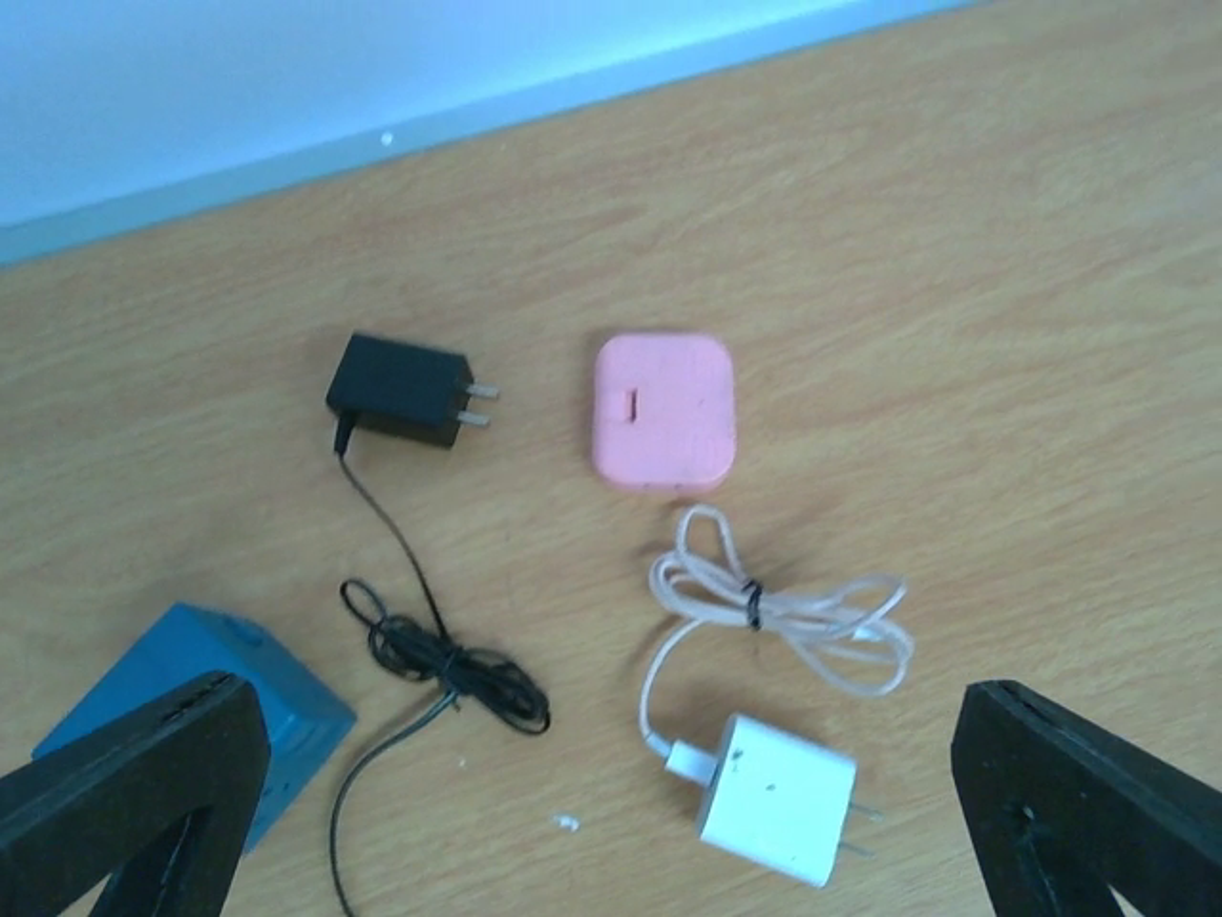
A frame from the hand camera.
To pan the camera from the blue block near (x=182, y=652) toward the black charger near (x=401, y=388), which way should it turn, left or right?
right

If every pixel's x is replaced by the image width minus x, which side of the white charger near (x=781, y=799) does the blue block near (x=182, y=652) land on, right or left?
right

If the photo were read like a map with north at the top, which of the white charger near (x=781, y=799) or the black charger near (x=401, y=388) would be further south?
the white charger

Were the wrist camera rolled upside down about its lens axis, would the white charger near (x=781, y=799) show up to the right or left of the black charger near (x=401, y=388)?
left

